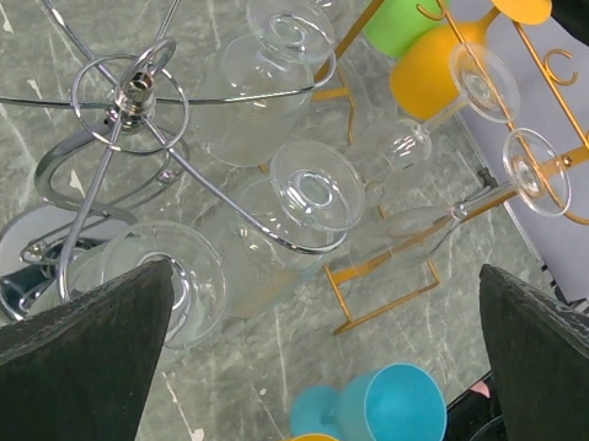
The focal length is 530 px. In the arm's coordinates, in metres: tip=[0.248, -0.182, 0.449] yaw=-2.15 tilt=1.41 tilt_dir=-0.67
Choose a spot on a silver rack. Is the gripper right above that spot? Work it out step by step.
Silver rack: pixel (130, 103)
Spot straight below the gripper: (102, 428)
Offset right in the image ≈ -0.056 m (measured in the arm's xy plane; from this camera angle, the point appears right of the landing spot)
Offset up in the image ≈ 0.113 m
Image right, in the arm's axes = (cos(yaw), sin(yaw)) = (cos(-2.15), sin(-2.15)) = (-0.547, -0.837)
Image up, in the arm's axes = (-sin(yaw), cos(yaw)) = (0.837, -0.547)
Move = offset right × image right + offset up × image up = -0.056 × (-0.547, -0.837) + 0.113 × (0.837, -0.547) = (0.125, -0.015) m
New position = tip + move = (0.248, -0.182) + (0.125, -0.015) = (0.373, -0.197) m
Distance to move = √(0.125² + (-0.015)²) = 0.126 m
Lined up (within 0.02 m)? 0.126 ≥ 0.02, so no
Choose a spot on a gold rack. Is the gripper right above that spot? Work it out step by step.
Gold rack: pixel (583, 154)
Spot straight below the gripper: (102, 428)
Offset right in the image ≈ 0.285 m
Offset up in the image ≈ 0.198 m
Image right, in the arm's axes = (cos(yaw), sin(yaw)) = (cos(-2.15), sin(-2.15)) = (-0.547, -0.837)
Image up, in the arm's axes = (-sin(yaw), cos(yaw)) = (0.837, -0.547)
Move = offset right × image right + offset up × image up = 0.285 × (-0.547, -0.837) + 0.198 × (0.837, -0.547) = (0.010, -0.347) m
New position = tip + move = (0.248, -0.182) + (0.010, -0.347) = (0.258, -0.529) m
Distance to move = √(0.010² + (-0.347)²) = 0.347 m
Lined up (within 0.02 m)? 0.347 ≥ 0.02, so no
